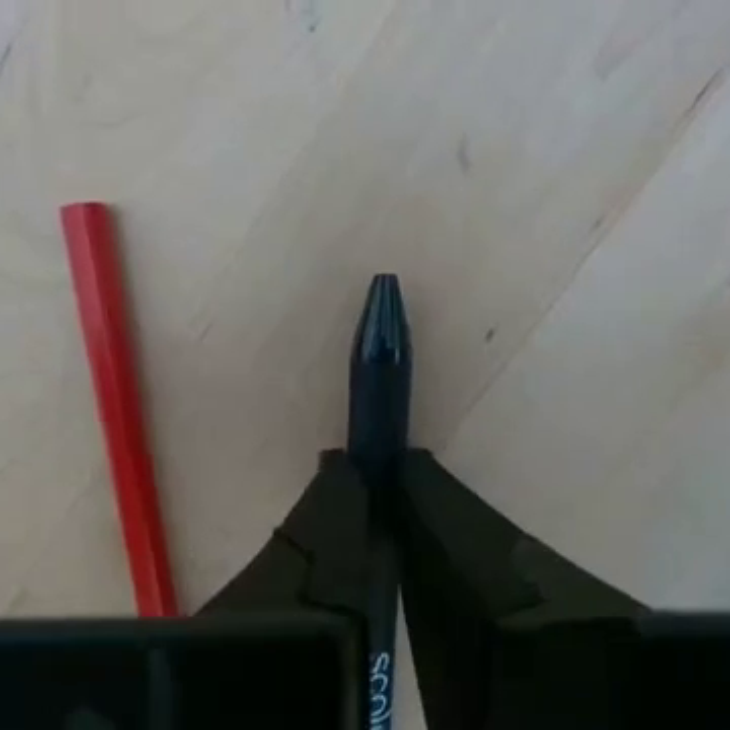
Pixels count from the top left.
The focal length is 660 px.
am I lined up on the red pencil at 118,406 to within 33 millimetres
[A] No
[B] Yes
[A]
Which way, up or down in its own camera frame, should the end effector shift to point directly at the black pen at 376,366?
[A] up
[B] down
[A]
Find the distance between the black pen at 376,366 and the camera.
[A] 59 millimetres
[B] 101 millimetres
[B]
